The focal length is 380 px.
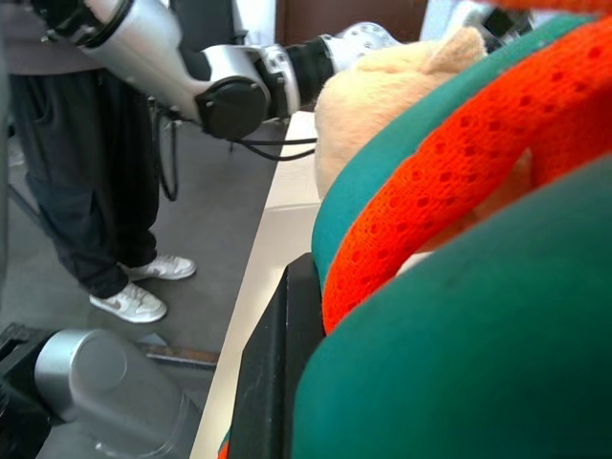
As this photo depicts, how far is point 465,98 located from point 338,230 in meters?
0.029

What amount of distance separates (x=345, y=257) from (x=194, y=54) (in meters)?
0.289

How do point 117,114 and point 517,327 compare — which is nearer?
point 517,327

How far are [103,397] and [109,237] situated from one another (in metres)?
0.694

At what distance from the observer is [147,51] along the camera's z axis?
274mm

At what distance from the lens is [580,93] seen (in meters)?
0.052

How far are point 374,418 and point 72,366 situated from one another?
0.364m

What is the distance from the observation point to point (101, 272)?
3.382ft

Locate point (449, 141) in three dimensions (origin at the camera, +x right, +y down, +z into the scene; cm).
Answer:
(2.3, -1.3, 5.7)

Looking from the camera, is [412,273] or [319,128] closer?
[412,273]

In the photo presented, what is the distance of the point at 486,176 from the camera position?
2.33 inches

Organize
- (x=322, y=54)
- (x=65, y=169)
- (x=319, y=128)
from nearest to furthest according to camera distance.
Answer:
(x=319, y=128) → (x=322, y=54) → (x=65, y=169)

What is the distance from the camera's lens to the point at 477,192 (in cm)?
6.1

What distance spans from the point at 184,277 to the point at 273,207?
37.57 inches

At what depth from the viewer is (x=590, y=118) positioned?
61 mm

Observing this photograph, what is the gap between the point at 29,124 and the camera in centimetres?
72.9

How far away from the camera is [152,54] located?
0.907 ft

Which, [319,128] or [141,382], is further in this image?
[141,382]

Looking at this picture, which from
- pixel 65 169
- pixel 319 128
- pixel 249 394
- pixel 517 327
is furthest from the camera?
pixel 65 169

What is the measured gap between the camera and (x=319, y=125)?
0.135 meters

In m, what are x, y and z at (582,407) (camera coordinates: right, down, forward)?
(0.037, 0.024, 0.049)

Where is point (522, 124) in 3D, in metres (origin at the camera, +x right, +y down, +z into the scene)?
(0.033, -0.015, 0.055)

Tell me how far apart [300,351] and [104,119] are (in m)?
0.899
